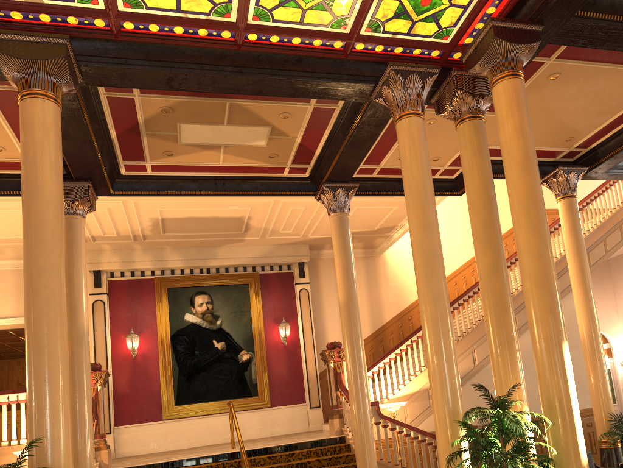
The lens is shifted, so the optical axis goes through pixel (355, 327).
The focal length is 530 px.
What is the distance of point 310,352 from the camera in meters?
13.6

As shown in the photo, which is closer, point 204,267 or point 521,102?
point 521,102

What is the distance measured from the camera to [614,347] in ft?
55.4

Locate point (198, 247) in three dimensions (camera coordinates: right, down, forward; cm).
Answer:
(-382, -199, 1294)

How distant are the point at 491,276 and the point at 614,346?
12682 mm

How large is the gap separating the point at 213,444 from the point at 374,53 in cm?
941

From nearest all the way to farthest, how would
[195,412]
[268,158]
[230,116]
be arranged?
[230,116], [268,158], [195,412]

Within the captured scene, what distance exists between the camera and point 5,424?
8.44 meters

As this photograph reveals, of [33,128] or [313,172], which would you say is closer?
[33,128]

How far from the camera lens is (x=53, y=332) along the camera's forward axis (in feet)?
15.6

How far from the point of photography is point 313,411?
1340cm

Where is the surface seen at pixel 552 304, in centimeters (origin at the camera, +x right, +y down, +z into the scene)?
(202, -24, 536)

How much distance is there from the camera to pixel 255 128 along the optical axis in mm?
7692

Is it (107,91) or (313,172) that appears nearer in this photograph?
(107,91)

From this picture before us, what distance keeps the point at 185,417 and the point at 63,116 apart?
7.81 meters

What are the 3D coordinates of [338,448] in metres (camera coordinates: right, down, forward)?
(-0.23, 2.12, 9.37)

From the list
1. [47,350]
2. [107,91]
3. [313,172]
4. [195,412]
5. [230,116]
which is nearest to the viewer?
[47,350]

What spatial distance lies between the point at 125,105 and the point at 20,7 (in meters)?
1.82

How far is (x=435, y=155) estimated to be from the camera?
9322 millimetres

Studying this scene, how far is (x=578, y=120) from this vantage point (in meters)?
8.71

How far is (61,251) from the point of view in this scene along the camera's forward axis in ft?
16.3

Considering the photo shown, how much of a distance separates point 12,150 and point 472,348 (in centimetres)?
873

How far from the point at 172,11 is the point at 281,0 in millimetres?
1096
